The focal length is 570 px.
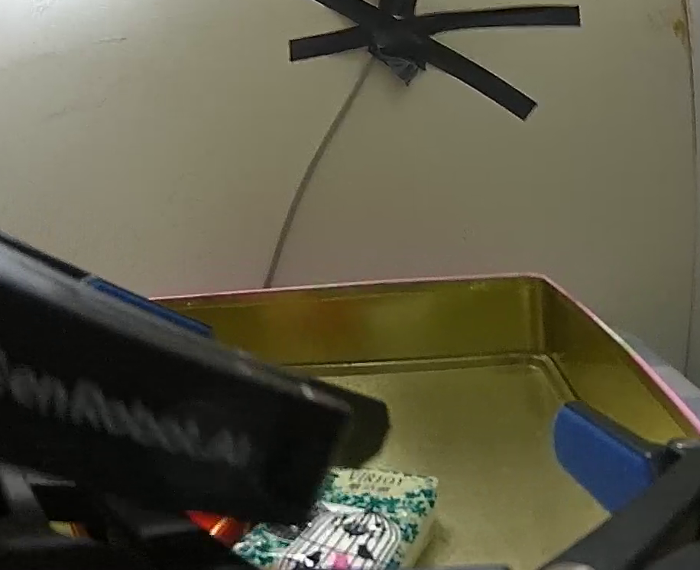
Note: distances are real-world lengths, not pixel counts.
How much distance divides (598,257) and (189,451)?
0.44 meters

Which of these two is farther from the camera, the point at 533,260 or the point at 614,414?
the point at 533,260

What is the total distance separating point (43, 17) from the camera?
17.09 inches

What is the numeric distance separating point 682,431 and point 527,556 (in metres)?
0.09

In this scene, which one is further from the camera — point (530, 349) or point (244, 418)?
point (530, 349)

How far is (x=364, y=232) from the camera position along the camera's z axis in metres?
0.46

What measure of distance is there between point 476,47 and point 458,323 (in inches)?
8.49

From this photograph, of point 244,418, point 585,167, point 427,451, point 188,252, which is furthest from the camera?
point 188,252

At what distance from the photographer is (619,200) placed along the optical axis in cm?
43.3

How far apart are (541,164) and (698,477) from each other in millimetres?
392

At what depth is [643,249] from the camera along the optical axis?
0.44 m

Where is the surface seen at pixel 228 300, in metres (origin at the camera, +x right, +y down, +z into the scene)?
(-0.091, 0.011, 0.419)

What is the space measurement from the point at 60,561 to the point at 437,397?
323mm

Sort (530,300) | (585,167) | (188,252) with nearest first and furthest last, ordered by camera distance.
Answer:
(530,300), (585,167), (188,252)

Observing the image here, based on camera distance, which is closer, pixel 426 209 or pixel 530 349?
pixel 530 349

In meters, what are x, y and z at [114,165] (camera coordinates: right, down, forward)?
(-0.207, -0.102, 0.461)

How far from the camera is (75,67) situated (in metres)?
0.44

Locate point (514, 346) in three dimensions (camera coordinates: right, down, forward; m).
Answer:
(0.118, 0.044, 0.397)

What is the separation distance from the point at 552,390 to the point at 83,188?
41.8cm

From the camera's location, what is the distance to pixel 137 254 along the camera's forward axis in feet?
1.57

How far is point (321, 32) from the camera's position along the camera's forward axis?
423mm

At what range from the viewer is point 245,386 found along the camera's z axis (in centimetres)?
7.0

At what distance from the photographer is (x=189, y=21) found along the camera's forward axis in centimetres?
42.8
